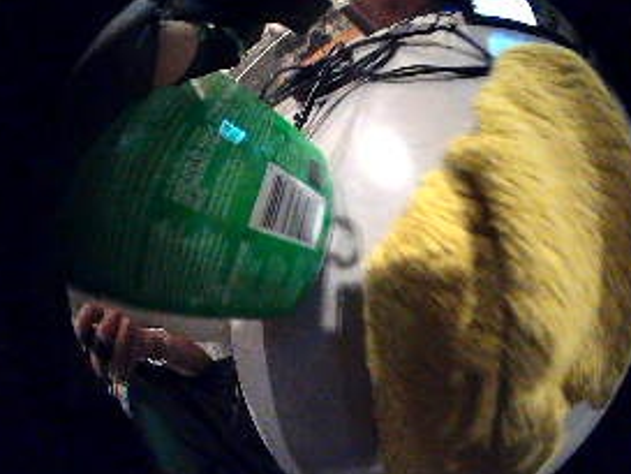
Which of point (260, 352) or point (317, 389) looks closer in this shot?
point (317, 389)

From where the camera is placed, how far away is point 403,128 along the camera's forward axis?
6.9 centimetres

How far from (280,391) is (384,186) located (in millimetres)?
129

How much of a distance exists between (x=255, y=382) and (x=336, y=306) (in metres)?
0.100

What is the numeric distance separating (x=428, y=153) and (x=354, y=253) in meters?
0.052

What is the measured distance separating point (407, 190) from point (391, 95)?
6.7 centimetres

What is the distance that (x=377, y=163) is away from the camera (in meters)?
0.075

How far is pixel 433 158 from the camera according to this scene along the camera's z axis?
0.056m

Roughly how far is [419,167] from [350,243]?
44mm

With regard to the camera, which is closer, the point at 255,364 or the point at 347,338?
the point at 347,338

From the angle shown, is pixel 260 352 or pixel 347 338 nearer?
pixel 347 338

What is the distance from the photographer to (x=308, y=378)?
7.2cm

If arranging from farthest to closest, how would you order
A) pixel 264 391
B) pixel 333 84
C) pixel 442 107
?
pixel 333 84 → pixel 264 391 → pixel 442 107

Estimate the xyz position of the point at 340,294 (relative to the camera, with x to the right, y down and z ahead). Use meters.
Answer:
(0.011, 0.025, 0.073)

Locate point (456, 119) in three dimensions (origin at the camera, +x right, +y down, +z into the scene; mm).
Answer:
(57, -51, 49)

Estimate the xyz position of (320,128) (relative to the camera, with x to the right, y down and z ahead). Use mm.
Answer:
(2, -81, 118)

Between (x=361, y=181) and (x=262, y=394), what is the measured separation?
151 millimetres

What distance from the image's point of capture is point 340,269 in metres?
0.076

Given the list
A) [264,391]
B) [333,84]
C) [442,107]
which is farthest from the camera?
[333,84]

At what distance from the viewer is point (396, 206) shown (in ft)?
0.209

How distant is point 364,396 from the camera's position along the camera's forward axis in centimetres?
5.1

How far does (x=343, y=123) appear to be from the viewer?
0.331ft

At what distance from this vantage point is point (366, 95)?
9.3cm
